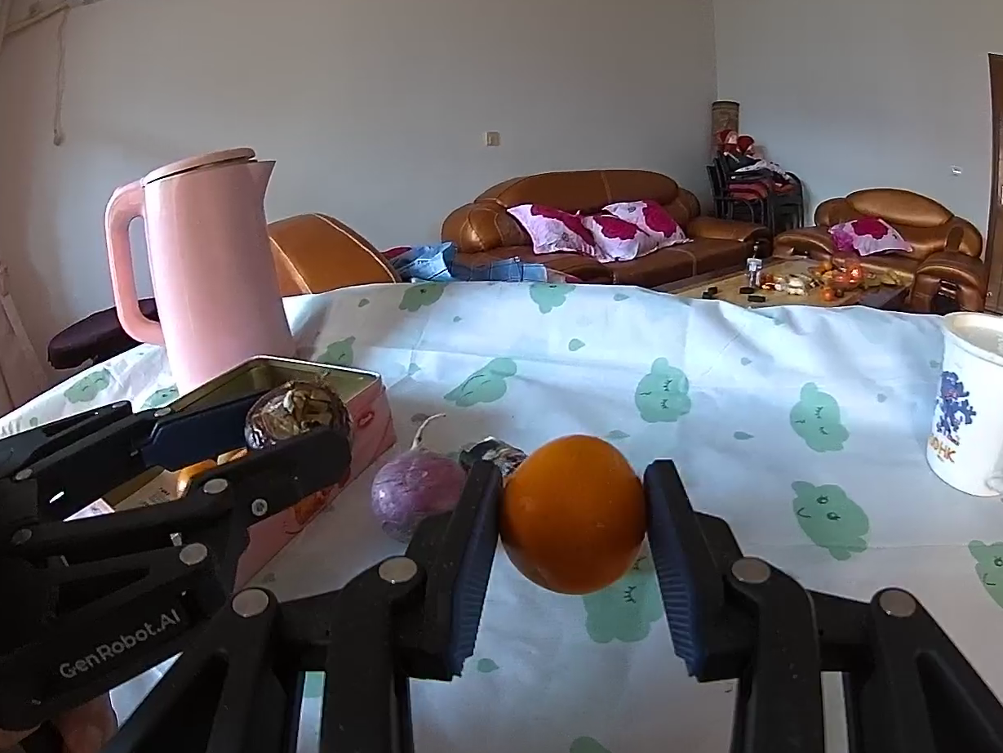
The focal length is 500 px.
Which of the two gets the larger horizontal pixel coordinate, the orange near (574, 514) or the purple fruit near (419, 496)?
The orange.

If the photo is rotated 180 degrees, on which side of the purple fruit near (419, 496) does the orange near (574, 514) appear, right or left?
Left.

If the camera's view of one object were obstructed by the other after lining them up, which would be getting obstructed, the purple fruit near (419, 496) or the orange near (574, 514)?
The purple fruit.

